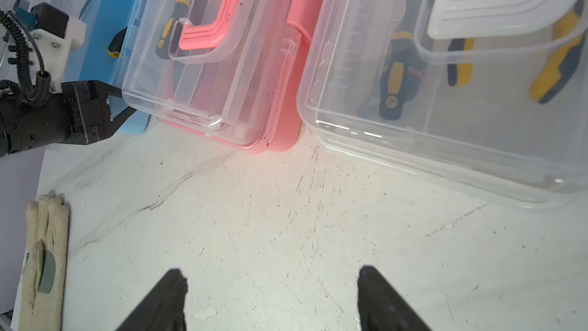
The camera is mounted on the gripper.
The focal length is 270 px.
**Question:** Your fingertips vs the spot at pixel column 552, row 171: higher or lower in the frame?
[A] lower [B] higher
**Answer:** A

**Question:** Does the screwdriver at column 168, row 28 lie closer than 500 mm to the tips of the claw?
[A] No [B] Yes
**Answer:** B

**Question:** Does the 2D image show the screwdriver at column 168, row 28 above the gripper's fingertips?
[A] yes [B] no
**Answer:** A

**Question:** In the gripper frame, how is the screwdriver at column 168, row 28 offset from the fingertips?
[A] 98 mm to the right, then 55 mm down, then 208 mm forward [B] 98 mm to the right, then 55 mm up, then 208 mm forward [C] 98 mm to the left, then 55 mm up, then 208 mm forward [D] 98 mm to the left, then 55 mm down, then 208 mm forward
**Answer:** C

